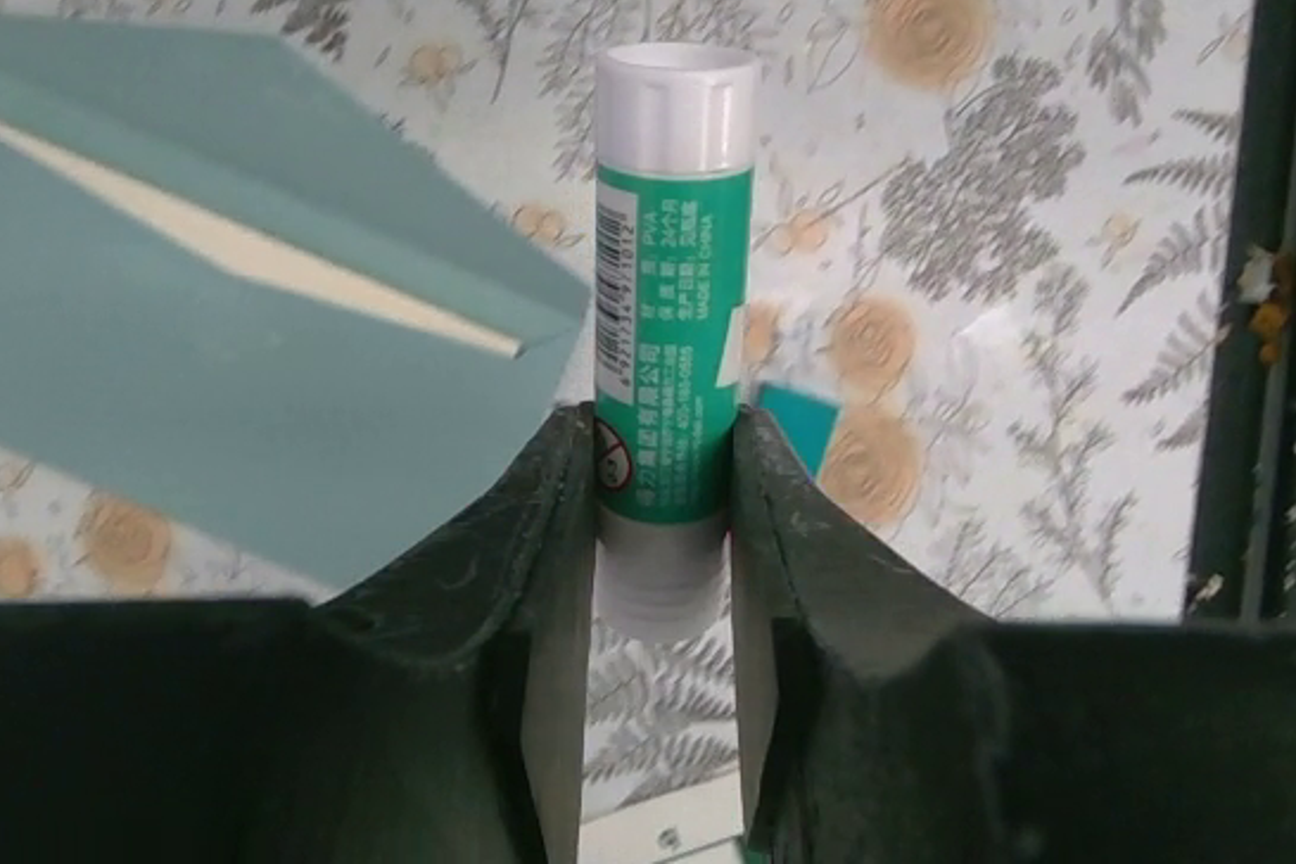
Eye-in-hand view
Figure out whether the glue stick at (675, 319) or the letter at (250, 243) is nearer the camera.
Closer: the glue stick

At what distance from the camera does the envelope at (143, 366) appear? A rough figure will do.
33 centimetres or so.

How far is the glue stick at (675, 319) from the letter at (250, 243)? A rough figure will do.
About 25 centimetres.

Before I pick it up, is the glue stick at (675, 319) wider than 0.7 centimetres? True or false?
true

Let me know the length of the glue stick at (675, 319). A rough figure will do.
Roughly 8 centimetres.

